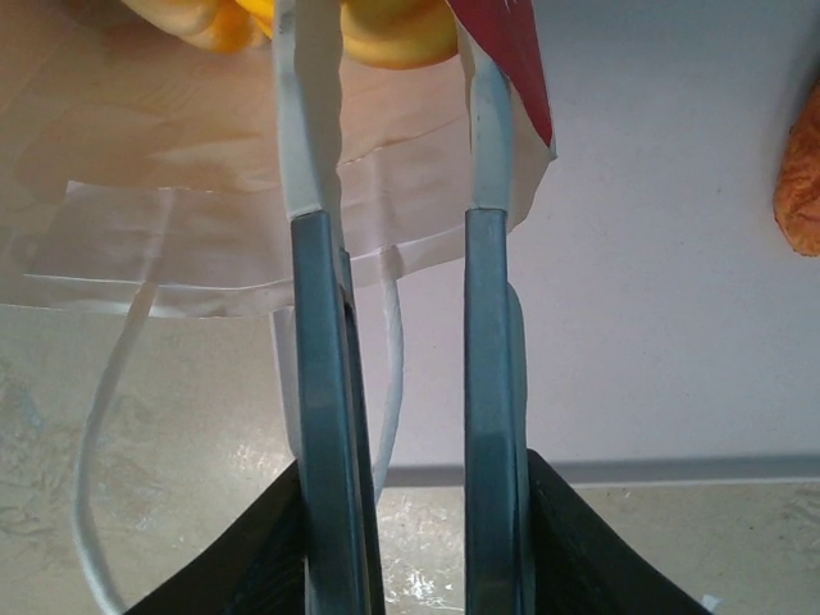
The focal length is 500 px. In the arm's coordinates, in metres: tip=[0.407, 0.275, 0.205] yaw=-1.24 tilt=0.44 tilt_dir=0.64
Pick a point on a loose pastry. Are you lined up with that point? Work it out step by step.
Loose pastry: at (802, 178)
Where the gripper would land: (467, 339)
Error right in the picture ≈ 0.156 m
Error up in the picture ≈ 0.080 m
Picture right, in the arm's axes = (cos(yaw), sin(yaw)) = (cos(-1.24), sin(-1.24)) = (0.325, -0.946)
Picture up, in the arm's axes = (-sin(yaw), cos(yaw)) = (0.946, 0.325)
Move = error right × picture right + error up × picture up = 0.156 × (0.325, -0.946) + 0.080 × (0.946, 0.325) = (0.126, -0.122) m
Target = tip + move = (0.407, 0.275) + (0.126, -0.122) = (0.533, 0.153) m
Distance to move = √(0.126² + (-0.122)²) = 0.175 m
Lined up (within 0.02 m)? 0.175 ≥ 0.02, so no
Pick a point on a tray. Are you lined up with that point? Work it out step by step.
Tray: at (668, 258)
Where the gripper would land: (467, 339)
Error right in the picture ≈ 0.106 m
Error up in the picture ≈ 0.044 m
Picture right, in the arm's axes = (cos(yaw), sin(yaw)) = (cos(-1.24), sin(-1.24)) = (0.325, -0.946)
Picture up, in the arm's axes = (-sin(yaw), cos(yaw)) = (0.946, 0.325)
Move = error right × picture right + error up × picture up = 0.106 × (0.325, -0.946) + 0.044 × (0.946, 0.325) = (0.076, -0.086) m
Target = tip + move = (0.407, 0.275) + (0.076, -0.086) = (0.483, 0.189) m
Distance to move = √(0.076² + (-0.086)²) = 0.115 m
Lined up (within 0.02 m)? 0.115 ≥ 0.02, so no
